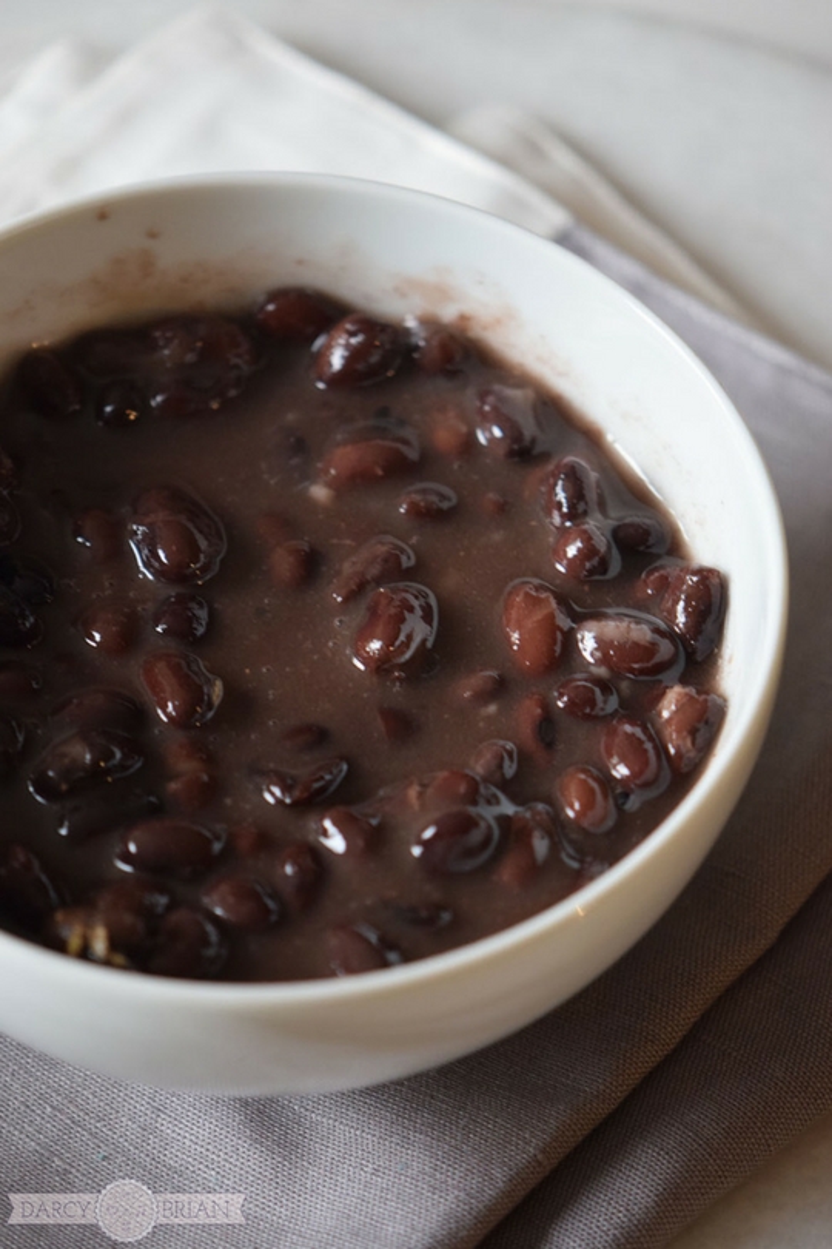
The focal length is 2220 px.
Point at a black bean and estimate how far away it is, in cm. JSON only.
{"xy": [83, 764], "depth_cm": 28.8}
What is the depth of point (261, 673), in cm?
30.5
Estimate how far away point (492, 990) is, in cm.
26.0
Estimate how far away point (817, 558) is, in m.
0.351
